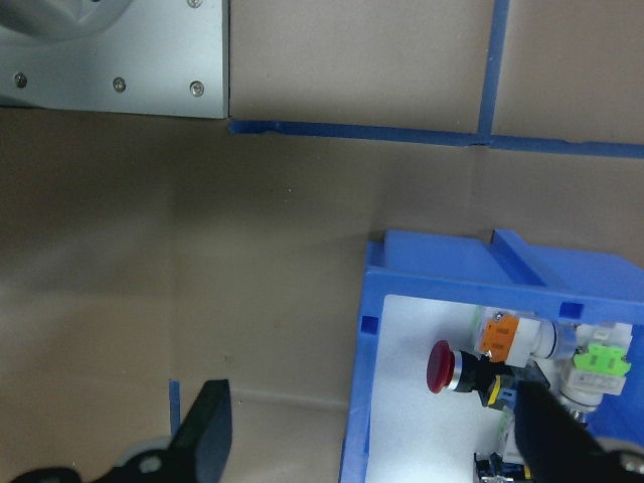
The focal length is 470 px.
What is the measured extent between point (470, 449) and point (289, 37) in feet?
1.148

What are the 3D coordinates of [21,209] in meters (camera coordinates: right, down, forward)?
(-0.262, -0.028, 0.399)

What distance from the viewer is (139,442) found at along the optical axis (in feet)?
1.475

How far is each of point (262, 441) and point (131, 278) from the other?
0.191 metres

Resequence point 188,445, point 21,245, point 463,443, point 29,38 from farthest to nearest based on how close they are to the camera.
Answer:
point 21,245 → point 463,443 → point 29,38 → point 188,445

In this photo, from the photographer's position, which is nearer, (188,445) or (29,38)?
(188,445)

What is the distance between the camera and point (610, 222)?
13.56 inches

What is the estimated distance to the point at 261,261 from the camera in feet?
1.266

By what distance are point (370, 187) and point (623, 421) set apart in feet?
0.787

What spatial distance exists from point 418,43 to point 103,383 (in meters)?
0.402

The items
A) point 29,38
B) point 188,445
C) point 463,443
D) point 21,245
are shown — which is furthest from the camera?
point 21,245

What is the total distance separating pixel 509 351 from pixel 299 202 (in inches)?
7.39

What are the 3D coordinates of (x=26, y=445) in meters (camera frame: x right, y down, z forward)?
(-0.303, 0.205, 0.468)

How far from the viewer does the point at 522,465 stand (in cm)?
35.1

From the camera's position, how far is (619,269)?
312 millimetres

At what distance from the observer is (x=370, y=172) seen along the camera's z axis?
35.6 cm

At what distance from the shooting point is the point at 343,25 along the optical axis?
0.332m

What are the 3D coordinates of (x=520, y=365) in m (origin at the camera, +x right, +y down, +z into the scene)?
(0.133, 0.085, 0.319)

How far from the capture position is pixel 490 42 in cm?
32.4

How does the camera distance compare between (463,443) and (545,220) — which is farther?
(463,443)

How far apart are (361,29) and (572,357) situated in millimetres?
272

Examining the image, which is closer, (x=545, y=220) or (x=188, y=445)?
(x=188, y=445)

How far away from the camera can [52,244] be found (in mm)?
404
